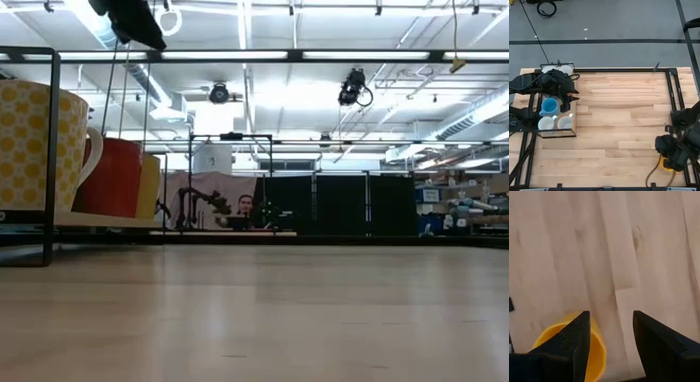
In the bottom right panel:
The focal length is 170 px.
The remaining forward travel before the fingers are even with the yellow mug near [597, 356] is 0.07 m.
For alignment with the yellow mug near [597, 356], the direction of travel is left.
